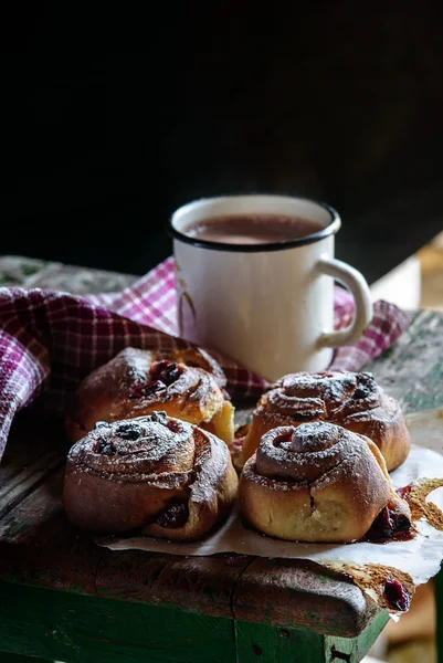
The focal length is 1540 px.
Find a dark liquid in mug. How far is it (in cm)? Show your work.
Position in the image: (252, 229)
Edge pixels: (182, 230), (323, 227)
Size in pixels = √((323 - 182)² + (230 - 227)²) = 141 px
True size ≈ 7.2 cm
Distance from the camera = focal length × true size / size in pixels = 1540 × 7.2 / 141 = 78.6 cm
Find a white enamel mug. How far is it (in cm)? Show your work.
Position in the image: (265, 287)
Edge pixels: (170, 230), (358, 336)
Size in pixels = √((358 - 170)² + (336 - 230)²) = 216 px
True size ≈ 10.6 cm
Distance from the camera = focal length × true size / size in pixels = 1540 × 10.6 / 216 = 75.6 cm
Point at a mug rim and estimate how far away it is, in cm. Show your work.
Position in the image: (259, 246)
Edge pixels: (170, 229), (340, 224)
Size in pixels = √((340 - 170)² + (229 - 224)²) = 170 px
True size ≈ 8.3 cm
Distance from the camera = focal length × true size / size in pixels = 1540 × 8.3 / 170 = 75.2 cm
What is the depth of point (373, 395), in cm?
66.6
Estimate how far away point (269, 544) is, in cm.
61.4
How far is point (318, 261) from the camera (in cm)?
74.9
